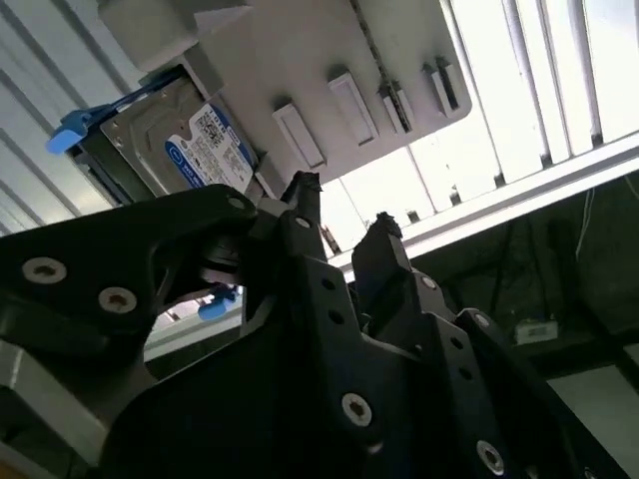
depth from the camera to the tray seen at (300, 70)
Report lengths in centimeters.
29.1
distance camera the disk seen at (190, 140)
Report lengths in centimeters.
23.2
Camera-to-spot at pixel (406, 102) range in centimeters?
27.9
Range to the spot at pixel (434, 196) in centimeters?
35.4
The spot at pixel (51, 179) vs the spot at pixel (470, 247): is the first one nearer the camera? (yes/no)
yes
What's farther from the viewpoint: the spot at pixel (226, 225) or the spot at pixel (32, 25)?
spot at pixel (32, 25)
